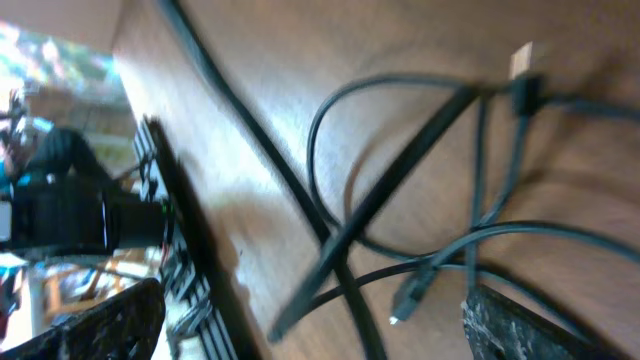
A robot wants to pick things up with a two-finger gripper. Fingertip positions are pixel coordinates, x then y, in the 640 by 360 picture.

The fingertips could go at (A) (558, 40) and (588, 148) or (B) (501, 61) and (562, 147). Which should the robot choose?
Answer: B

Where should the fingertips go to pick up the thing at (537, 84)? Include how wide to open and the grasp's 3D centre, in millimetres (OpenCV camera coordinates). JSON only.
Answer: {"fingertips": [[497, 105], [573, 96]], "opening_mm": 34, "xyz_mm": [114, -41, 170]}

